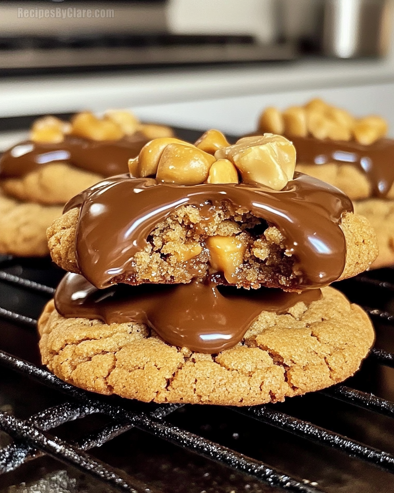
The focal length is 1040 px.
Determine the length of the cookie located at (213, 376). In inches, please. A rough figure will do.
End to end, the cookie located at (213, 376) spans about 3 in.
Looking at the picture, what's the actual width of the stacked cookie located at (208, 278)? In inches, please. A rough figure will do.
For the stacked cookie located at (208, 278), the width is 3 in.
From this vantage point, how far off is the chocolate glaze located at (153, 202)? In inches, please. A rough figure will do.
Relative to the camera, the chocolate glaze located at (153, 202) sits at a depth of 9 in.
